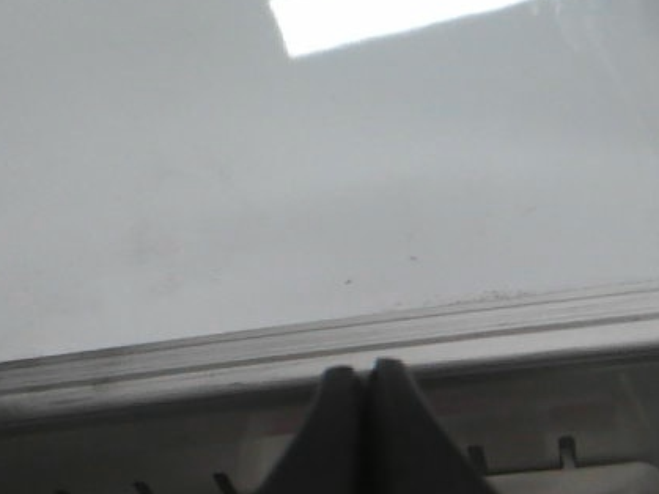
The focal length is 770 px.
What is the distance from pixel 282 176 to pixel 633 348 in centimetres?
12.4

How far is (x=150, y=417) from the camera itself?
0.265 meters

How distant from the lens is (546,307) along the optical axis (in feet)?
0.764

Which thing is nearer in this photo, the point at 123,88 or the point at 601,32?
the point at 601,32

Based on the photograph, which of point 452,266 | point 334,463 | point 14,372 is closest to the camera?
point 334,463

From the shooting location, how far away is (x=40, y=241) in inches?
10.80

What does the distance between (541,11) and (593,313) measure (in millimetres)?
100

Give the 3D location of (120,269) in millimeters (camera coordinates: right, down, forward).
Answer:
(-71, 8, 267)

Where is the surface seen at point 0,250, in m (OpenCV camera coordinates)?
(-0.114, 0.001, 0.276)

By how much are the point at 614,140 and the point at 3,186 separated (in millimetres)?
209

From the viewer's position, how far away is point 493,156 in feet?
0.808

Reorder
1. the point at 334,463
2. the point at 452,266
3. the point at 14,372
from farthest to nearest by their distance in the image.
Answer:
the point at 14,372 → the point at 452,266 → the point at 334,463

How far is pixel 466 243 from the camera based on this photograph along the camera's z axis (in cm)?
24.3

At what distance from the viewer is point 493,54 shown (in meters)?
0.252

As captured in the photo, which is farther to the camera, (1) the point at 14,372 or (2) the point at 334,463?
(1) the point at 14,372

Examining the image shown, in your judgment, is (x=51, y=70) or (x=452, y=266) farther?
(x=51, y=70)

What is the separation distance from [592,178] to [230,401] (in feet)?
0.446

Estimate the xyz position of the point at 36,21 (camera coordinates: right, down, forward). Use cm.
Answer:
(-10.6, -8.2, 28.4)

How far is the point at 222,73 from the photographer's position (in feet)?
0.889

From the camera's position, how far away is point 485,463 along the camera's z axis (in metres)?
0.357

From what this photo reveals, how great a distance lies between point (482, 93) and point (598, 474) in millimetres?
196

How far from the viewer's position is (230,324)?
25.5 centimetres

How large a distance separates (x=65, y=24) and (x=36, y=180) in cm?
5.8
